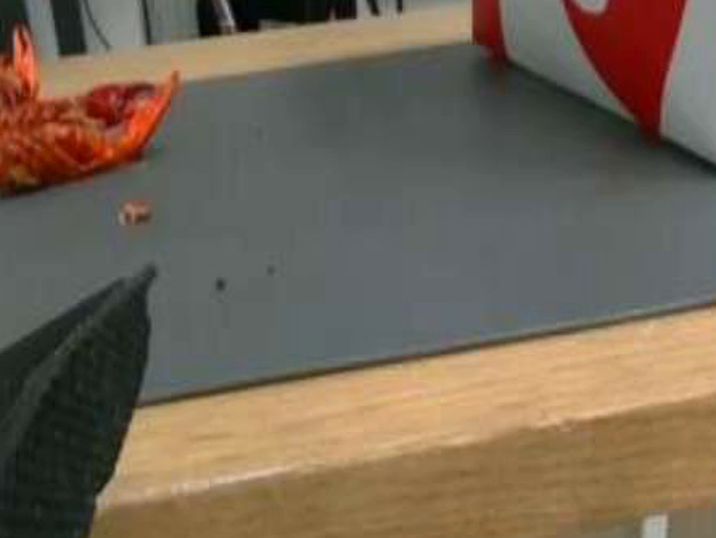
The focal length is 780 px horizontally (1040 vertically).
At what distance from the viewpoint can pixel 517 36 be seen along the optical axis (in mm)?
434

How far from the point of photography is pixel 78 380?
97 millimetres

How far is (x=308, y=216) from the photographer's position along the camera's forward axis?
27.9cm

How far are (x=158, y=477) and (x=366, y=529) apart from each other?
4.3cm

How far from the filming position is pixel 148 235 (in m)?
0.283

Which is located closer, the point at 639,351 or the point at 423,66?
the point at 639,351

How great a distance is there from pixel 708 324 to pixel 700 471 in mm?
31

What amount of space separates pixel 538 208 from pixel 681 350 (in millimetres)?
88

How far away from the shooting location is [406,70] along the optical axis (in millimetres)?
500

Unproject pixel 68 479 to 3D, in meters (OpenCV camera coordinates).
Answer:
(-0.034, 0.019, 0.094)

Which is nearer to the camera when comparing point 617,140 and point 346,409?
point 346,409

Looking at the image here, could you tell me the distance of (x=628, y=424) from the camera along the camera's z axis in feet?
0.520

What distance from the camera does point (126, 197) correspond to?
33.1 cm

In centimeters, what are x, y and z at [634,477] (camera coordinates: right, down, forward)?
(5.8, 3.3, 16.2)

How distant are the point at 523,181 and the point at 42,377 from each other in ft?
0.711

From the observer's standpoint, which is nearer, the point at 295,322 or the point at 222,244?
the point at 295,322

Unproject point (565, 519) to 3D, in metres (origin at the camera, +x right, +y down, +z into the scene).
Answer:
(0.044, 0.040, 0.163)

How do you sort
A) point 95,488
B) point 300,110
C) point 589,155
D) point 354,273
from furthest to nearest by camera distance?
1. point 300,110
2. point 589,155
3. point 354,273
4. point 95,488

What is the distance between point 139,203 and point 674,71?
0.210m

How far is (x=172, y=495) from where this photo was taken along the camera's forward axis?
6.18 inches

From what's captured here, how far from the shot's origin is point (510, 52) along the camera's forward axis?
1.490 ft

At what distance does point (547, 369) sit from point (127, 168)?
0.813 ft

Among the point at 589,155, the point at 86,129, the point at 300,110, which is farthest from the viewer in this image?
the point at 300,110
